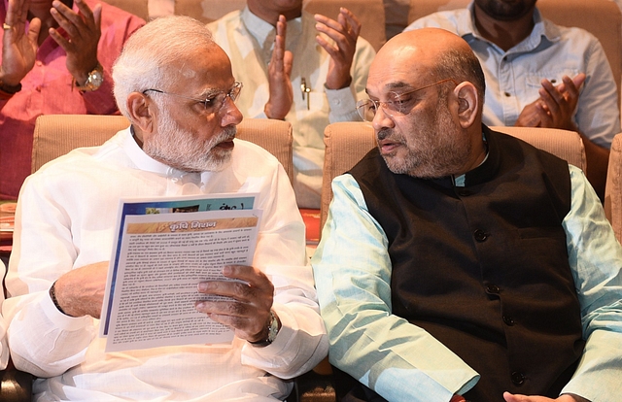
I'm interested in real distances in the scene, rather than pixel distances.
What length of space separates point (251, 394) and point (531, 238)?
2.97 ft

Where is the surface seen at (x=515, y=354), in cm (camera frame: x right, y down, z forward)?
(54, 40, 215)

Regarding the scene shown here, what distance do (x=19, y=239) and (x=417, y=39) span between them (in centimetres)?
128

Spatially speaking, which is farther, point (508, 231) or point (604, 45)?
point (604, 45)

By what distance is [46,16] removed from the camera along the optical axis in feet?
11.9

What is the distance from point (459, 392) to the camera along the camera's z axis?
6.69 feet

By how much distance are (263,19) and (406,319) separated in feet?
6.83

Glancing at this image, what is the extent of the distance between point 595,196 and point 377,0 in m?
1.97

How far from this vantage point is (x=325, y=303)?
2.23 meters

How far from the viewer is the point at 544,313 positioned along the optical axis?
7.30ft

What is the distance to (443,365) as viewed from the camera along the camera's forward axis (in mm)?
2062

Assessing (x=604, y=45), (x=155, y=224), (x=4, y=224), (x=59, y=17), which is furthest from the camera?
(x=604, y=45)

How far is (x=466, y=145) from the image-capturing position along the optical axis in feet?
8.18

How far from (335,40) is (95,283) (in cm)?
181

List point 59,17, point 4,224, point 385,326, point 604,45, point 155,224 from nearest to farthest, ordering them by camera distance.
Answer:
point 155,224, point 385,326, point 4,224, point 59,17, point 604,45

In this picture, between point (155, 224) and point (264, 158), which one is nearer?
point (155, 224)

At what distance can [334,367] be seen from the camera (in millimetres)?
2266

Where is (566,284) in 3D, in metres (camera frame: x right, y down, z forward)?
(0.72, 0.23, 2.30)

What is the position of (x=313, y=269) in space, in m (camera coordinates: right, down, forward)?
(0.01, 0.20, 2.34)

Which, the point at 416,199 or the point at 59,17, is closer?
the point at 416,199

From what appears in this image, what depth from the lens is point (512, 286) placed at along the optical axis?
7.47ft

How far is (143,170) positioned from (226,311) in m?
0.64

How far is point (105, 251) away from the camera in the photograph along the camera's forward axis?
2189 millimetres
